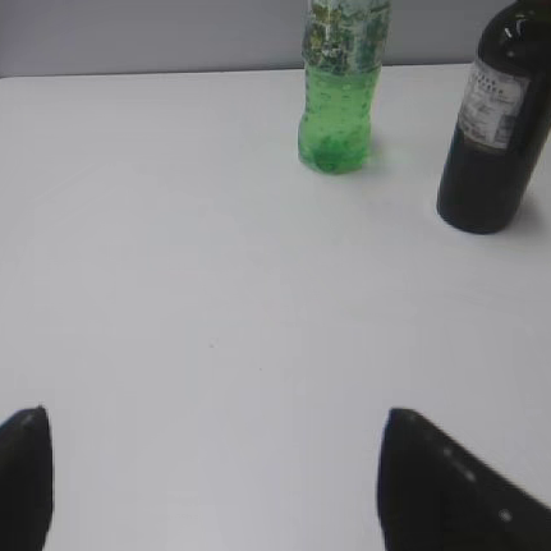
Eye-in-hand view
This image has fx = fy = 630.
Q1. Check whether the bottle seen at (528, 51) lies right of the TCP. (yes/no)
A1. Yes.

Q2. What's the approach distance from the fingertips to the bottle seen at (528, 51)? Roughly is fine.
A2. 0.31 m.

